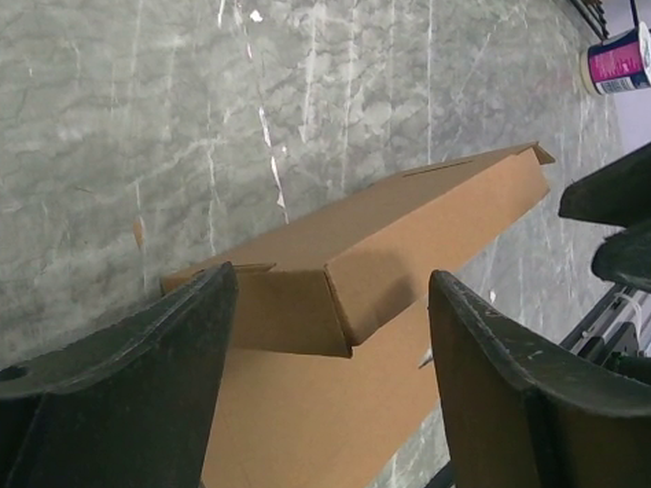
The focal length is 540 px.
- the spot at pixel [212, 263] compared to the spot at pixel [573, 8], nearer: The spot at pixel [212, 263]
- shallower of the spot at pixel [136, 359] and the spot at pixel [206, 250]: The spot at pixel [136, 359]
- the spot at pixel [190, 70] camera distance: 8 inches
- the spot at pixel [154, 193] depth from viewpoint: 8 inches
